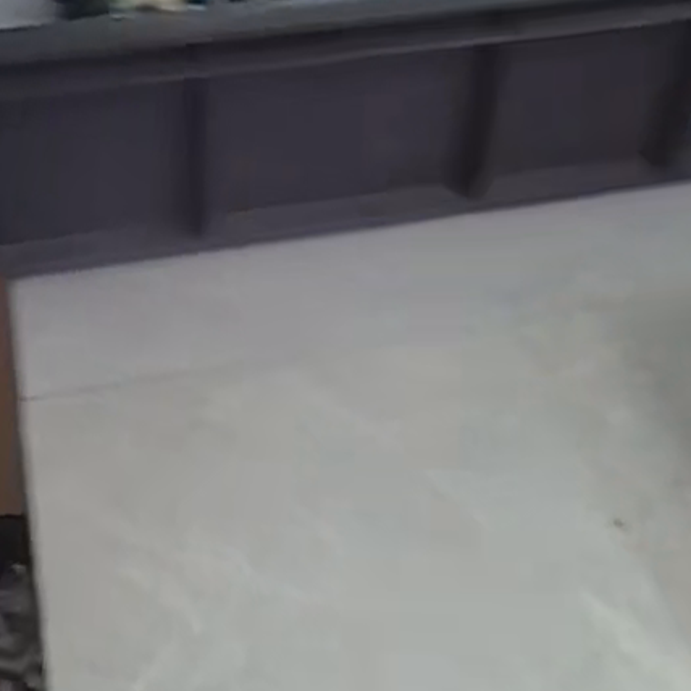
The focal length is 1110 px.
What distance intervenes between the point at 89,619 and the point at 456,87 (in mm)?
273

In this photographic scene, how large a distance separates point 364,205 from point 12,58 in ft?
0.61

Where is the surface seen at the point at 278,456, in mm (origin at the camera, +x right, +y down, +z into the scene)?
(-27, 43, 435)

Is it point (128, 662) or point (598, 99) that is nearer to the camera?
point (128, 662)

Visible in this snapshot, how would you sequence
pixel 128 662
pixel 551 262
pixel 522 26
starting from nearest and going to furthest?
1. pixel 128 662
2. pixel 522 26
3. pixel 551 262

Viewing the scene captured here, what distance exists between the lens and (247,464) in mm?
430

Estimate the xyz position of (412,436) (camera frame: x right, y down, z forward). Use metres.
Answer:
(0.026, 0.036, 0.447)

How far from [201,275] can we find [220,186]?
0.04 meters

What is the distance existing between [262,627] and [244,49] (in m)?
0.22

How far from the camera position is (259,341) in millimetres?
486

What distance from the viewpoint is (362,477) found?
430 millimetres

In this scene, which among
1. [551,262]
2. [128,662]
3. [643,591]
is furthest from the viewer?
[551,262]

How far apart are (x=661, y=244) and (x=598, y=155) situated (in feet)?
0.19

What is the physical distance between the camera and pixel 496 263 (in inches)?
20.66

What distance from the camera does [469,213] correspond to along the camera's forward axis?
0.54 meters

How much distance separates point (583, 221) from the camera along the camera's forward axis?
0.56m

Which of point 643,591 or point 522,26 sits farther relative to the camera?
point 522,26

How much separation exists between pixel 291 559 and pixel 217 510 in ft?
0.11

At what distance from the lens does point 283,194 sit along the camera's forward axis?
0.52m

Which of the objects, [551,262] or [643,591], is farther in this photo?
[551,262]

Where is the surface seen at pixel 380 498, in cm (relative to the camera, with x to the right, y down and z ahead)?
(1.3, 5.8, 42.4)

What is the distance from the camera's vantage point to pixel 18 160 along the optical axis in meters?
0.47

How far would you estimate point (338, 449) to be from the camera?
440 millimetres
